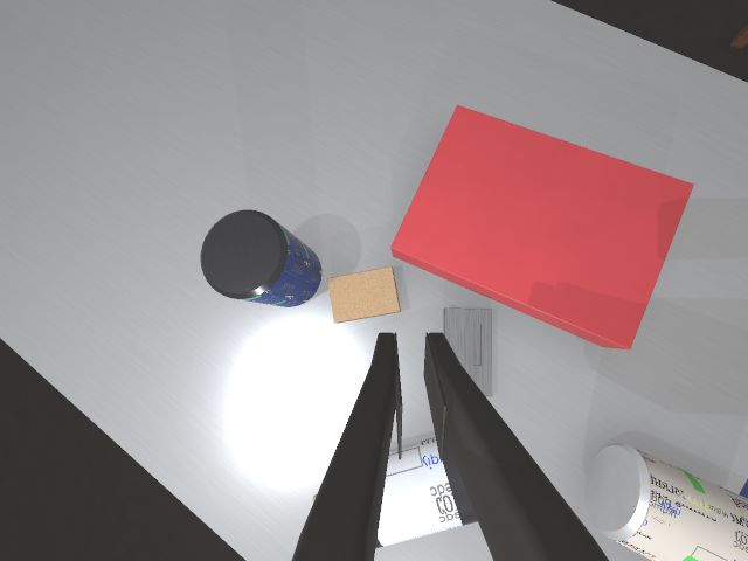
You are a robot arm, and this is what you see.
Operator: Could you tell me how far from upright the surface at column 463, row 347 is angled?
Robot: 90 deg.
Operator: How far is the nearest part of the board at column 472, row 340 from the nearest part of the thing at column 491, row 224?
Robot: 0.012 meters.
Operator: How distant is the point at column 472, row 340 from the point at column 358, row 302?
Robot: 0.119 meters.
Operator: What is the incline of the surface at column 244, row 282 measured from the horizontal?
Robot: 0 deg.
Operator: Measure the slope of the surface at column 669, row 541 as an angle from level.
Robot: 19 deg.
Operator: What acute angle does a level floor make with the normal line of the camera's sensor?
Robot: 79 deg.
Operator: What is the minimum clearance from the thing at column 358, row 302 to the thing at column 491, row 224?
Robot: 0.013 meters.
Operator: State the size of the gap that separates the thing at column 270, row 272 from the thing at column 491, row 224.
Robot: 0.079 meters.
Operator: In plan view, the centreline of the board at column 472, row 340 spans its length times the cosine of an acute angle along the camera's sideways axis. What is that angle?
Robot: 87 deg.
